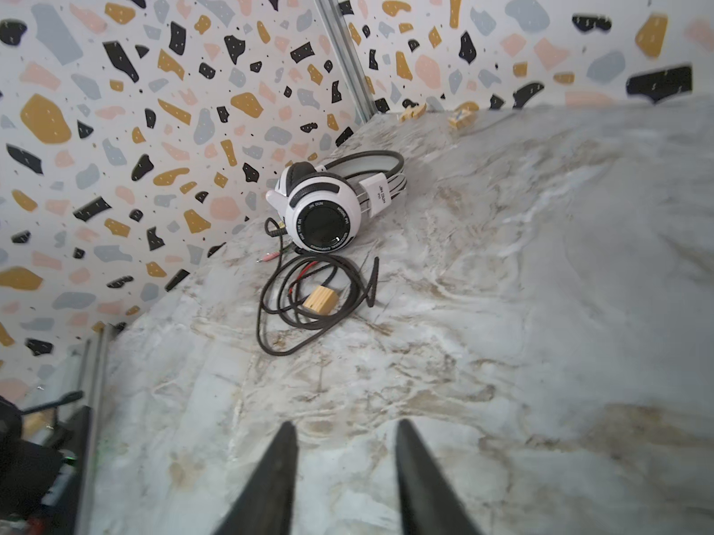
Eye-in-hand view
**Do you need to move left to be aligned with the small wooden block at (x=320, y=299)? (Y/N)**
Y

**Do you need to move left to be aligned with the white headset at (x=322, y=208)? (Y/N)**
Y

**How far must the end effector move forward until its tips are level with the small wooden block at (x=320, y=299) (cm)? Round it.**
23 cm

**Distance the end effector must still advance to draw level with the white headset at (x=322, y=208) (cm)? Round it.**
29 cm

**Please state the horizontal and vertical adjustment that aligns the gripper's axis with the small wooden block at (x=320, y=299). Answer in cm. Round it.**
left by 3 cm / down by 10 cm

